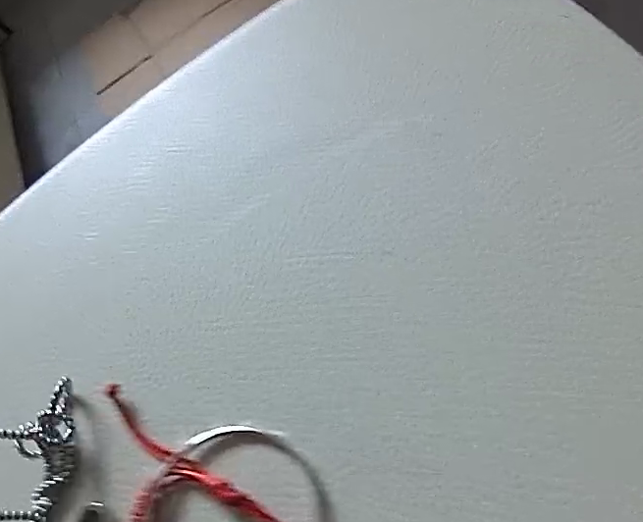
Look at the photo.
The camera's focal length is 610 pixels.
Where in the image do you see the white table, and how far from the camera (in cm)?
(497, 245), 15.3 cm

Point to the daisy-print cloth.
Daisy-print cloth not found

